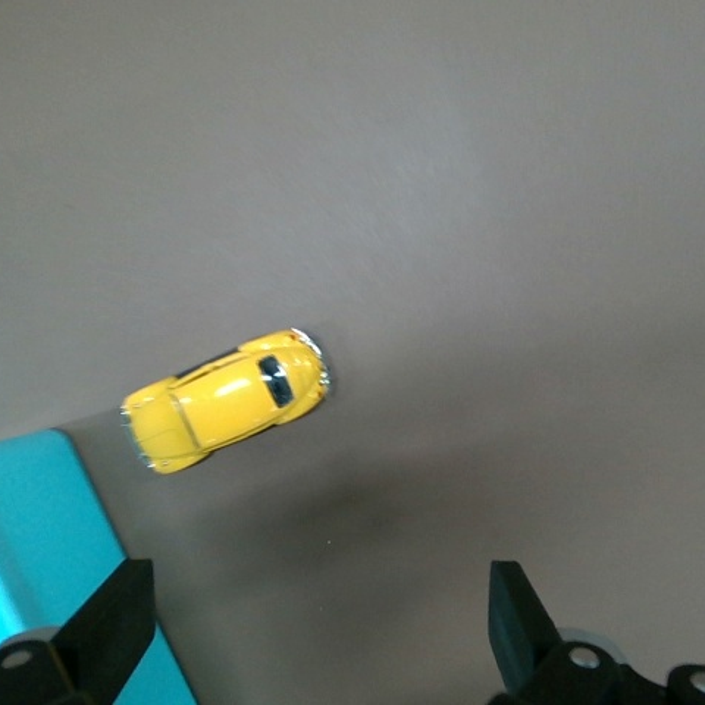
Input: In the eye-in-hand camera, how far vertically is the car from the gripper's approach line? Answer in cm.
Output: up 4.1cm
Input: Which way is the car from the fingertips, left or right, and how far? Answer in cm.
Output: left 3.6cm
